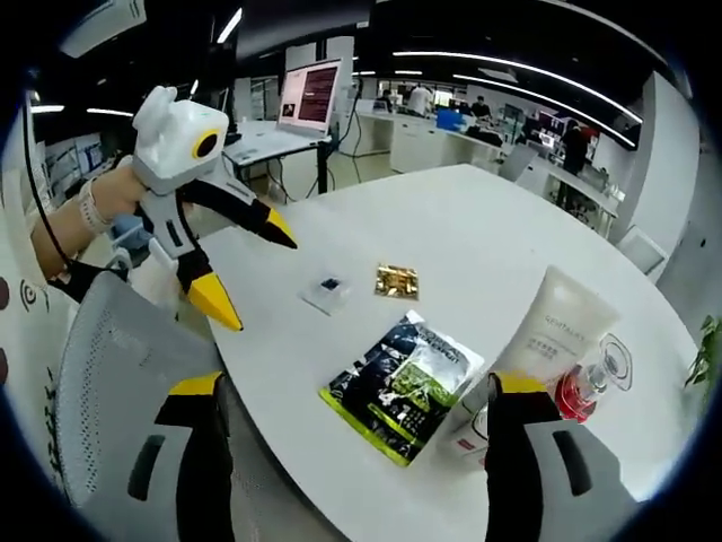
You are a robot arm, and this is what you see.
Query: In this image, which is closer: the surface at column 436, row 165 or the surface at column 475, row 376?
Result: The surface at column 475, row 376
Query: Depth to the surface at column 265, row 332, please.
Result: 279 mm
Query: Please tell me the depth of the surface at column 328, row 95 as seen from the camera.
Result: 501 mm
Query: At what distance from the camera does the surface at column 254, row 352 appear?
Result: 255 mm
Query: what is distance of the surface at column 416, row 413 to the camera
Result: 205 mm
